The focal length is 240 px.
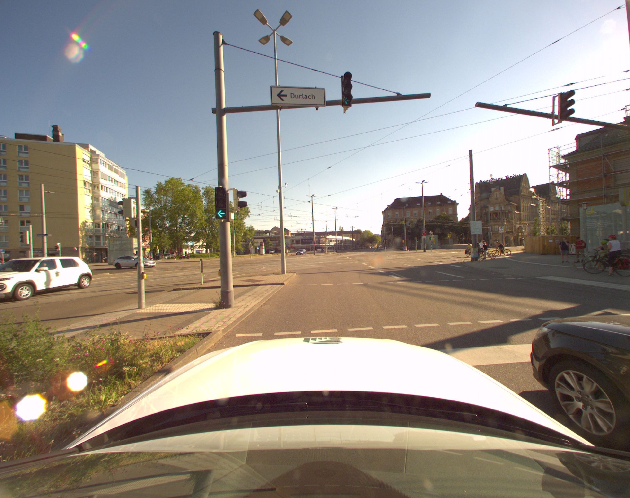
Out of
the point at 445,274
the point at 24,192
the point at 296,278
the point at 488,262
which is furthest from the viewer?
the point at 24,192

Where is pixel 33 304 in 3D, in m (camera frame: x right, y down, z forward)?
(-9.64, 1.88, 7.94)

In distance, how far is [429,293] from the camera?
7915mm

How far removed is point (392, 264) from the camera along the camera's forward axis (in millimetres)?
20715

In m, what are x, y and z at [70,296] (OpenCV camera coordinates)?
(-9.79, 1.88, 9.26)

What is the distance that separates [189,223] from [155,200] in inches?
427

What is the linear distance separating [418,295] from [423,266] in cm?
1183

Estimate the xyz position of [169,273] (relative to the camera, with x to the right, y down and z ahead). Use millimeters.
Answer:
(-11454, 1989, 18030)

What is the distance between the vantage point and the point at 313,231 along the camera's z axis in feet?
181

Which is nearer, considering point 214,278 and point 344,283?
point 344,283

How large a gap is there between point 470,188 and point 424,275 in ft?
47.6

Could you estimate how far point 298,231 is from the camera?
184 ft

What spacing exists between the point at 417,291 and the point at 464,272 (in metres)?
7.73

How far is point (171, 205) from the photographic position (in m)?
54.2

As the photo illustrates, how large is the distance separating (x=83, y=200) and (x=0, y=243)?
1392cm

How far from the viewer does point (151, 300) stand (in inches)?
311

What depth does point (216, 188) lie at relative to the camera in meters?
6.00

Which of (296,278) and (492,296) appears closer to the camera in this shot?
(492,296)

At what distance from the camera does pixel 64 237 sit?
44531 millimetres

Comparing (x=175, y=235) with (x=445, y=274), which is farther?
(x=175, y=235)

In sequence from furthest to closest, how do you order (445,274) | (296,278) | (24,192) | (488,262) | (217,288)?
(24,192)
(488,262)
(445,274)
(296,278)
(217,288)

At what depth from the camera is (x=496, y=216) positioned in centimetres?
7937

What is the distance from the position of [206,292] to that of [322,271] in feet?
27.0
